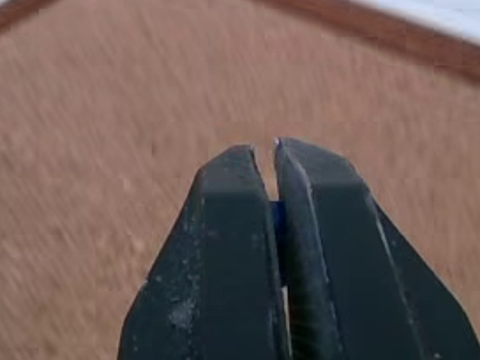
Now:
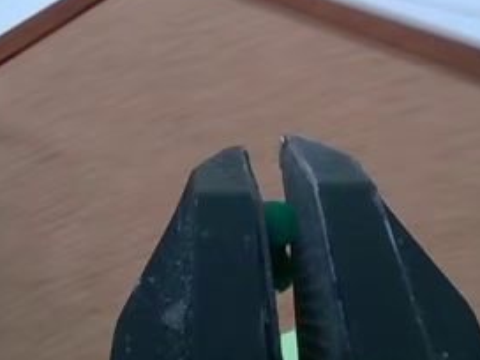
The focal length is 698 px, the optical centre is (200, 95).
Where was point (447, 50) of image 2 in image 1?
[449, 51]
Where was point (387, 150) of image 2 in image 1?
[379, 165]
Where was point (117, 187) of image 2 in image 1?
[74, 202]
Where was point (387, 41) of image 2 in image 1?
[382, 39]
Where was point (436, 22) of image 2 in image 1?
[438, 18]
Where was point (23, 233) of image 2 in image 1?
out of view
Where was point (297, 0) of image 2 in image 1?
out of view
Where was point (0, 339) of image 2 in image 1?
out of view
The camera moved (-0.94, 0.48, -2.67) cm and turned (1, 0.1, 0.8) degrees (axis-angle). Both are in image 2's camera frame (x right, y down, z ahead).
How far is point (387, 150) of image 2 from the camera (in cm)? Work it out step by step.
In image 1: (379, 165)
Lens distortion: small
With the camera's turn undone = (379, 165) rotated by (-1, -0.1, -0.8) degrees = (379, 175)
Disparity in y = 175 - 150 = 25 px
Pixels from centre = 175 - 95 = 80 px
Depth = (focal length × move down - pixels from centre × move ahead) / disparity = (698 × 0.48 - 80 × (-2.67)) / 25 = (335.04 - (-213.6)) / 25 = 548.64 / 25 = 21.9 cm
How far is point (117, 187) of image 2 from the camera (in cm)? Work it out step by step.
In image 1: (74, 202)
Lens distortion: small
With the camera's turn undone = (74, 202) rotated by (-1, -0.1, -0.8) degrees = (74, 216)
Disparity in x = 74 - 117 = -43 px
Pixels from centre = 74 - 200 = -126 px
Depth = (focal length × move right - pixels from centre × move ahead) / disparity = (698 × (-0.94) - (-126) × (-2.67)) / (-43) = (-656.12 - 336.42) / (-43) = -992.54 / (-43) = 23.1 cm
